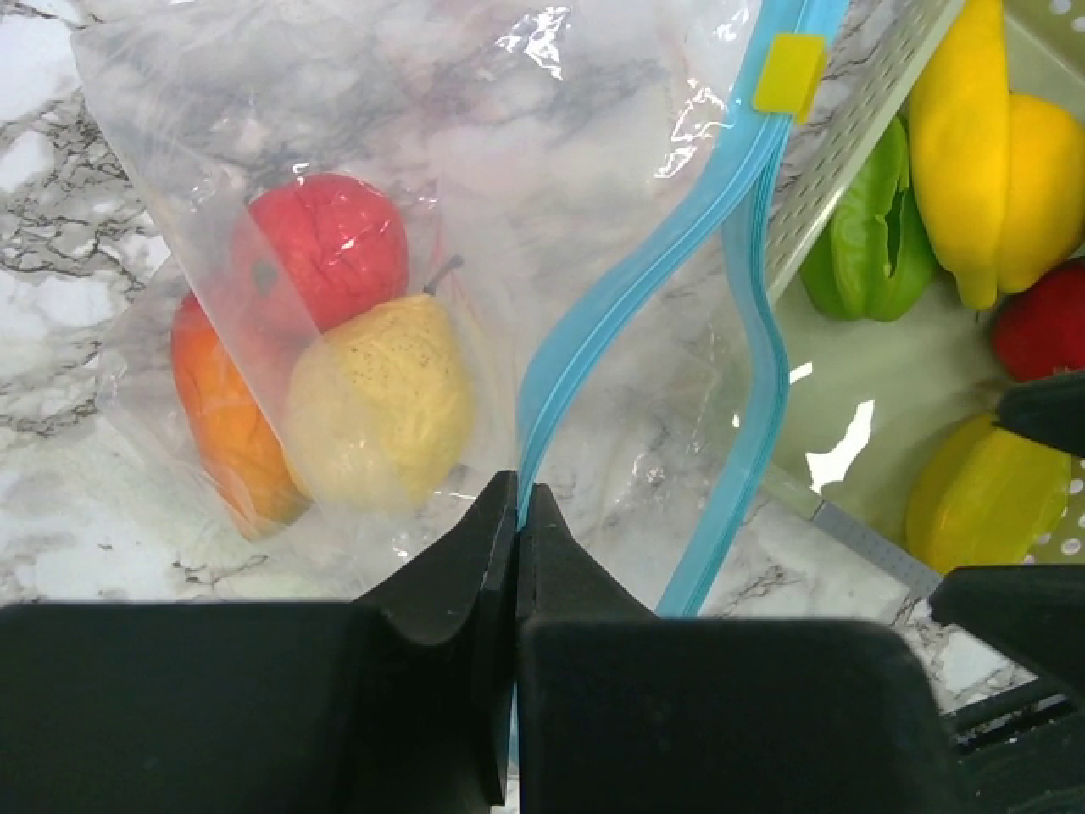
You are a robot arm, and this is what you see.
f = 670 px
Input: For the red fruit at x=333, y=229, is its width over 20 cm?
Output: no
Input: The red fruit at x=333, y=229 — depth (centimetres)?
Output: 24.4 cm
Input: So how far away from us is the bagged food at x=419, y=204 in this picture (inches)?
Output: 12.5 in
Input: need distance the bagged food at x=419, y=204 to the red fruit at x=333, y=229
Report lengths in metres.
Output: 0.081 m
